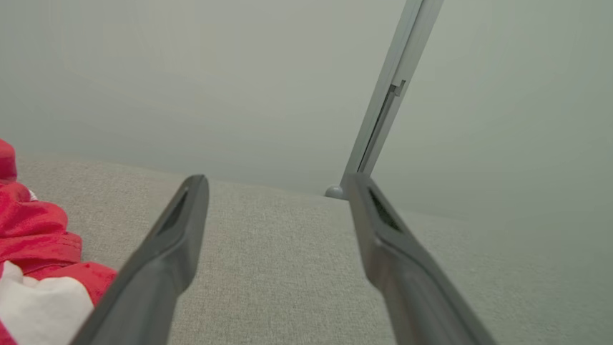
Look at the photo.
Question: Please compute the straight-line distance between the spot at pixel 234,243 and the spot at pixel 541,46. Use centimetres.
Answer: 72.9 centimetres

Question: Please determine how far apart the spot at pixel 279,109 and the spot at pixel 609,244 are. Use centimetres.
Answer: 97.9 centimetres

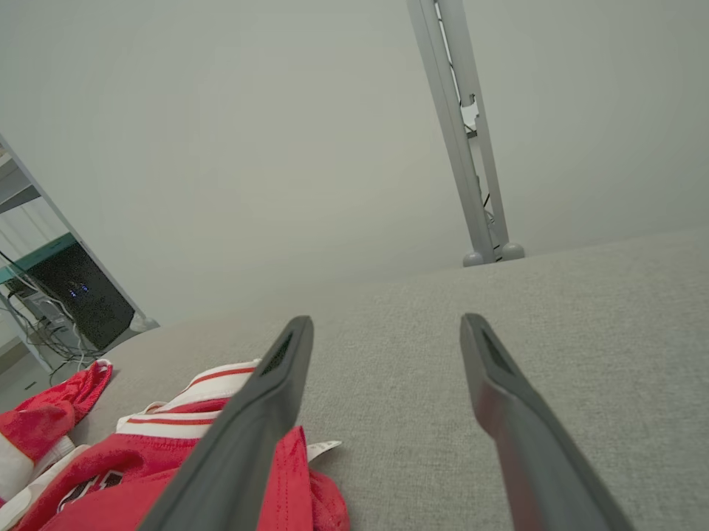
Question: Please compute the straight-line distance between the spot at pixel 156,183 and the spot at pixel 546,441. Use centimetres.
Answer: 90.4 centimetres

Question: Please determine how far apart the spot at pixel 492,88 and the spot at pixel 254,488 are. Use centimetres.
Answer: 60.0 centimetres

